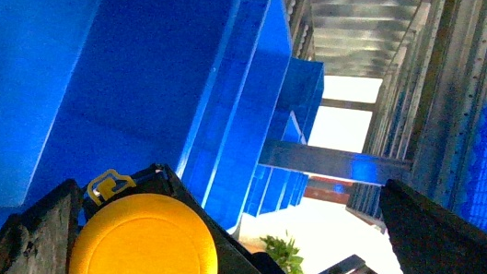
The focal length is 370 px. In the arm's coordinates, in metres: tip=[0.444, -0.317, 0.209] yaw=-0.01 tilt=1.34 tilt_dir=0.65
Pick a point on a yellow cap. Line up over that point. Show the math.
Yellow cap: at (142, 257)
Where the gripper would land: (161, 184)
Error right in the image ≈ -0.006 m
Error up in the image ≈ -0.019 m
Image right, in the arm's axes = (cos(yaw), sin(yaw)) = (cos(-0.01), sin(-0.01)) = (1.000, -0.010)
Image up, in the arm's axes = (-sin(yaw), cos(yaw)) = (0.010, 1.000)
Move = error right × image right + error up × image up = -0.006 × (1.000, -0.010) + (-0.019) × (0.010, 1.000) = (-0.006, -0.019) m
Goal = tip + move = (0.444, -0.317) + (-0.006, -0.019) = (0.438, -0.336) m
Distance to move = √((-0.006)² + (-0.019)²) = 0.01992 m
Lined up already (within 0.02 m)? 0.01992 < 0.02, so yes
